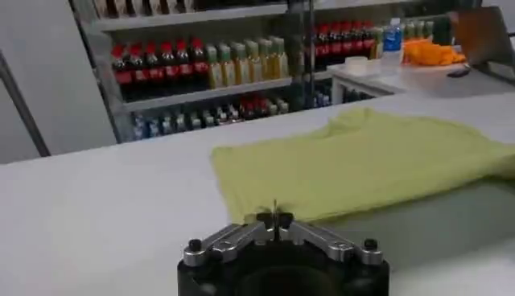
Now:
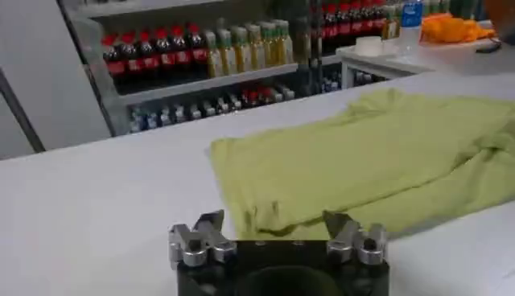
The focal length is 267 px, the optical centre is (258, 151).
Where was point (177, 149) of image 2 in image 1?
[184, 154]
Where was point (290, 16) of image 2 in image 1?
[286, 34]
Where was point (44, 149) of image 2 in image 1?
[49, 153]
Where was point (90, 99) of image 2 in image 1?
[94, 104]
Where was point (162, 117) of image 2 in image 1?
[164, 124]
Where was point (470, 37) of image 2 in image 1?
[445, 61]
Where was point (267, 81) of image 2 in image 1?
[263, 93]
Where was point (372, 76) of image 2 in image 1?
[360, 93]
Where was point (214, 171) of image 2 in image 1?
[216, 173]
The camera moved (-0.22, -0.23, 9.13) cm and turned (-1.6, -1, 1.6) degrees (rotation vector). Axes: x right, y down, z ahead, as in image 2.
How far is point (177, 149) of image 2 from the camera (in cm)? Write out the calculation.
Match in image 1: (184, 154)
Lens distortion: small
Corrected for the turn = (184, 154) rotated by (1.6, 1, -1.6) degrees = (189, 149)
Shift in x = 189 - 177 = 12 px
Pixels from centre = 189 - 258 = -69 px
Depth = (focal length × move right - pixels from centre × move ahead) / shift = (267 × (-0.22) - (-69) × 9.13) / 12 = (-58.74 - (-629.97)) / 12 = 571.23 / 12 = 47.6 cm
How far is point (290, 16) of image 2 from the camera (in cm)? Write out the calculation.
Match in image 1: (286, 34)
Lens distortion: small
Corrected for the turn = (286, 34) rotated by (1.6, 1, -1.6) degrees = (288, 24)
Shift in y = 24 - 16 = 8 px, too small to triangulate
Estimated depth ≈ 128.3 cm
